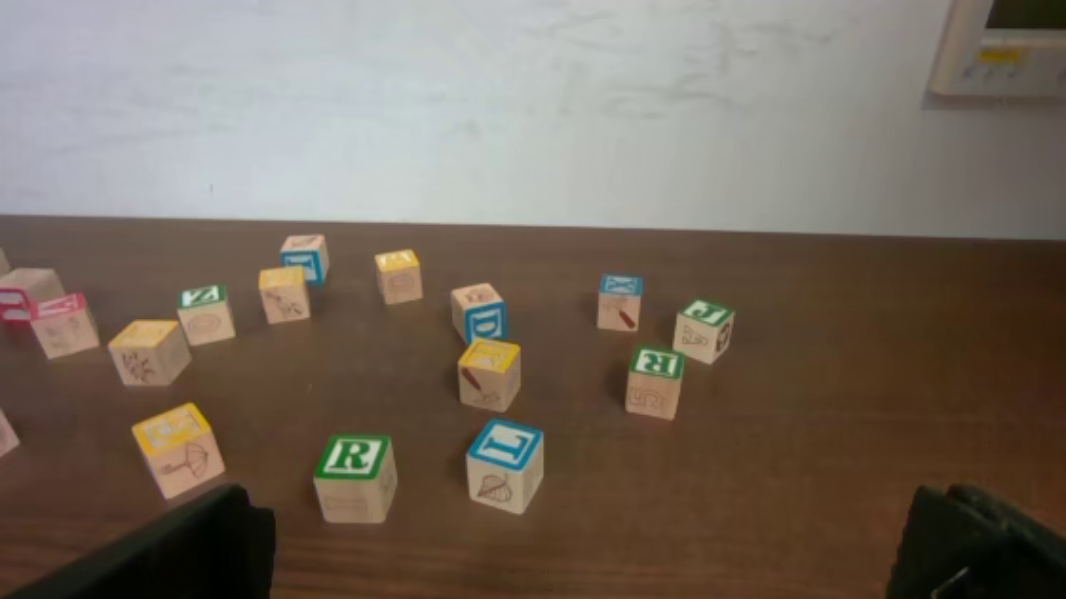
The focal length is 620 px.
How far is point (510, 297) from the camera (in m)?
0.52
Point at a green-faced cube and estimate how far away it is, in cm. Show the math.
Position in the image: (358, 472)
Edge pixels: (355, 436), (355, 521)
Apparent size = 521 - 436 = 85 px
Physical size: about 4.2 cm
Distance from the camera = focal length * physical size / apparent size = 620 * 4.2 / 85 = 30.6 cm
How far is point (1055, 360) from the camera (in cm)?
45.4
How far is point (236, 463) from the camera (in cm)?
34.4
